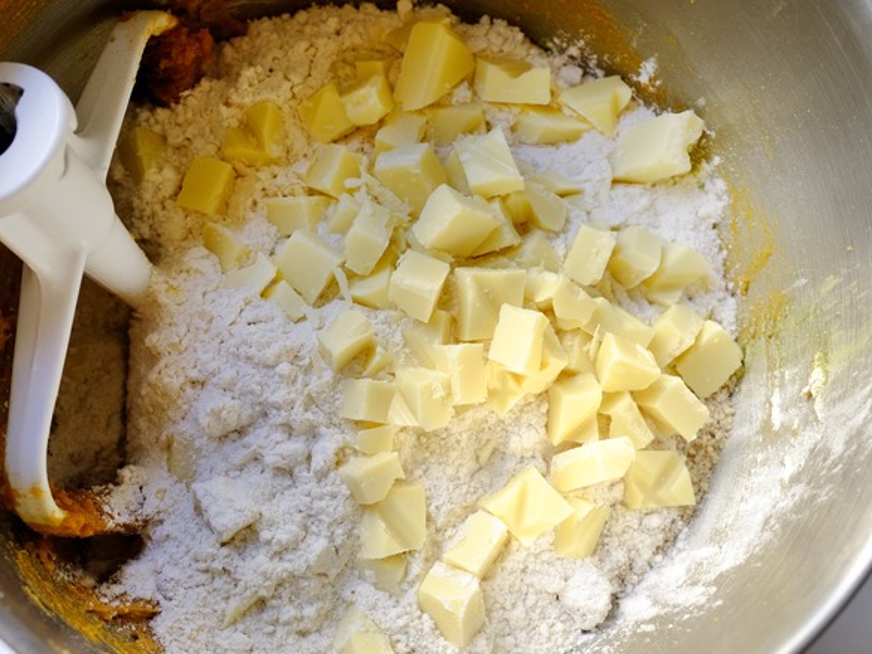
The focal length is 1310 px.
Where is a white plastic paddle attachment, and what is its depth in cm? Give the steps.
Location: (38, 218)
Edges: (38, 70), (38, 527)
Apparent size = 527 − 70 = 457 px
Real size ≈ 8.8 cm
Depth = focal length × real size ÷ apparent size = 1310 × 8.8 ÷ 457 = 25.2 cm
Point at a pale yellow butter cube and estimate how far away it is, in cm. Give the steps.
Location: (454, 221)
Edges: (417, 220), (497, 226)
Apparent size = √((497 − 417)² + (226 − 220)²) = 80 px
Real size ≈ 1.8 cm
Depth = focal length × real size ÷ apparent size = 1310 × 1.8 ÷ 80 = 29.5 cm
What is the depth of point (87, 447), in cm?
30.0
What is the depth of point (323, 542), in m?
0.278
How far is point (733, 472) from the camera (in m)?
0.297
